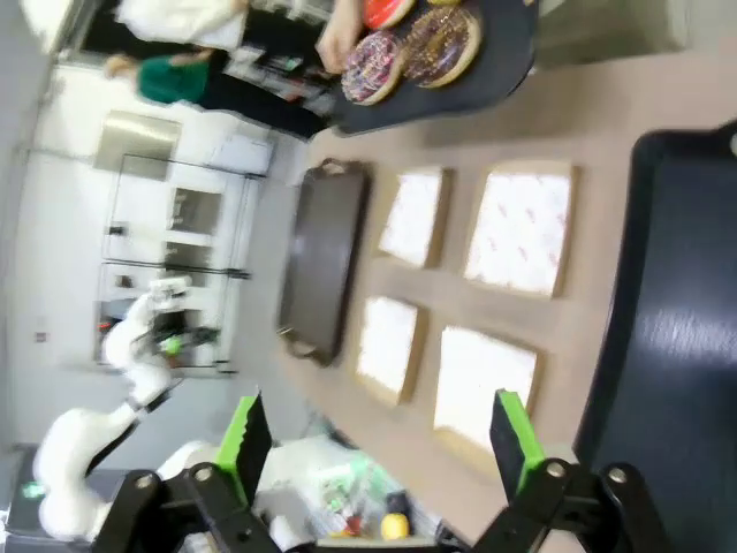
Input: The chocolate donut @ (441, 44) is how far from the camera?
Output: Around 384 mm
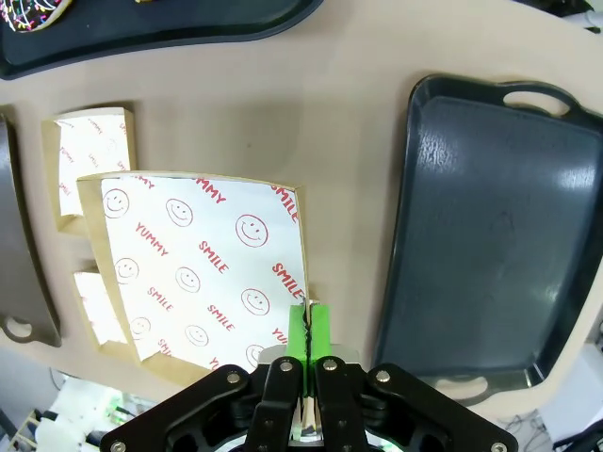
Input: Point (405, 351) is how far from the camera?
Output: Around 404 mm
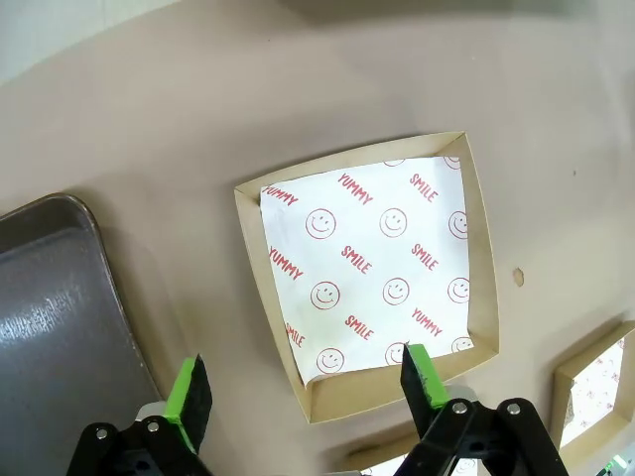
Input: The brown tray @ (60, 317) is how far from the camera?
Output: Around 196 mm
